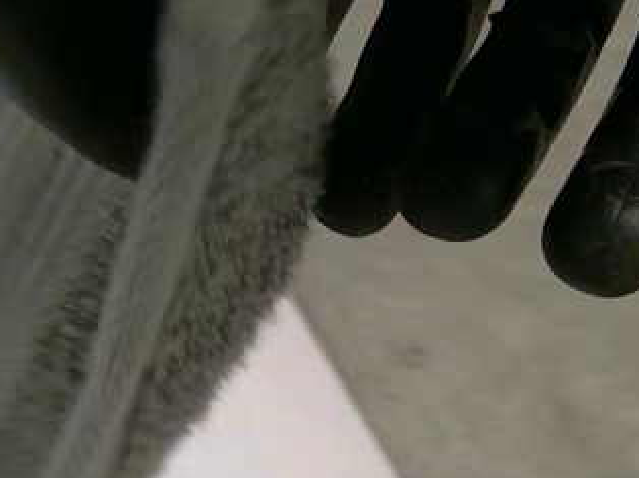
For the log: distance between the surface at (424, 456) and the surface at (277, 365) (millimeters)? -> 156 millimeters.
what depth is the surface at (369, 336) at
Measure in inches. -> 28.4 inches.
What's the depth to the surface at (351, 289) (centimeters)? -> 73.1 centimeters.
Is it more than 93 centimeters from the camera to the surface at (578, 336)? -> No.
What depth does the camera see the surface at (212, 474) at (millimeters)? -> 504 millimeters.
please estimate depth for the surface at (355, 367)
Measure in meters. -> 0.725 meters.
